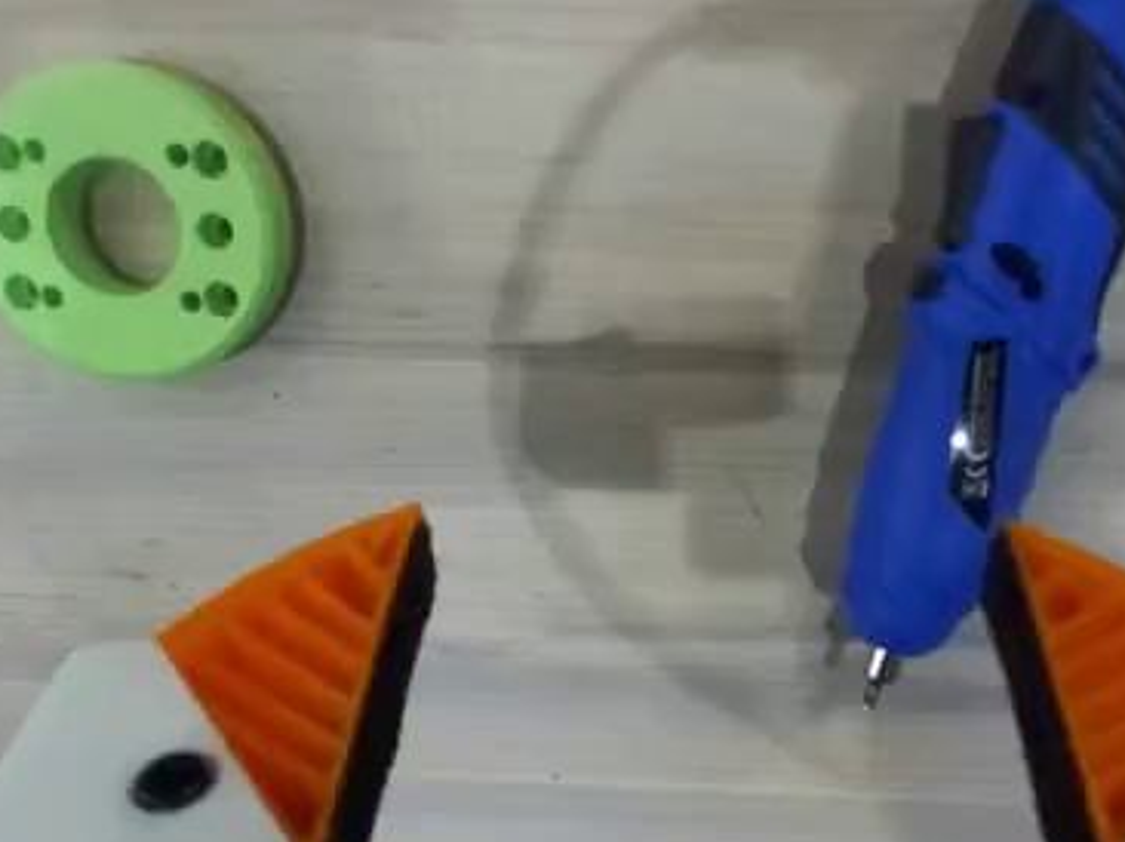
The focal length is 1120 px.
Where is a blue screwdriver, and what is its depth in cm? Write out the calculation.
Position in the image: (1052, 158)
Opposite edges: (911, 297), (1096, 344)
Size in pixels = sqrt((1096 - 911)**2 + (344 - 297)**2) = 191 px
Actual size ~ 5.1 cm
Distance from the camera = focal length * actual size / size in pixels = 1120 * 5.1 / 191 = 29.9 cm
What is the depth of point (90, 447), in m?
0.35
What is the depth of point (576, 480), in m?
0.35
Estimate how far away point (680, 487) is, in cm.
35.1
